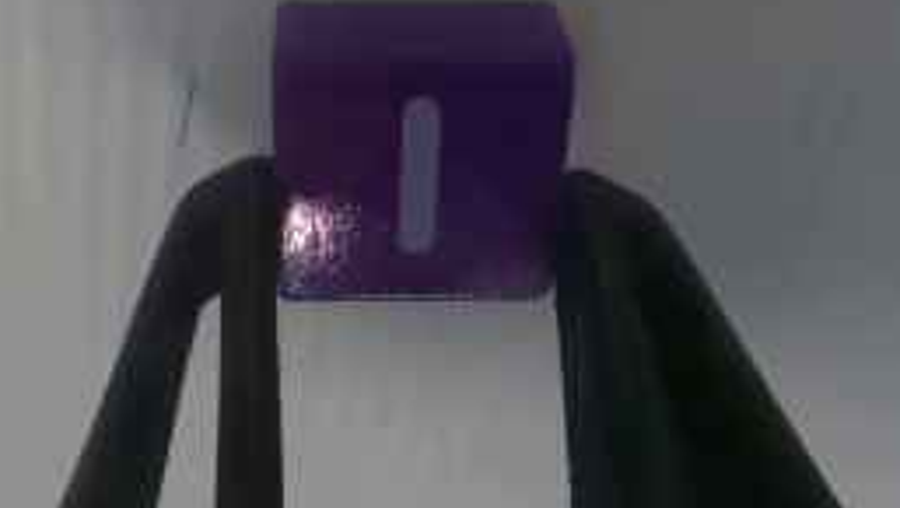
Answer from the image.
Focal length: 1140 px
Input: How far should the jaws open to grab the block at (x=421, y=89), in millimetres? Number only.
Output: 29
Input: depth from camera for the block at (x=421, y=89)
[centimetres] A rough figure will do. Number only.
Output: 11
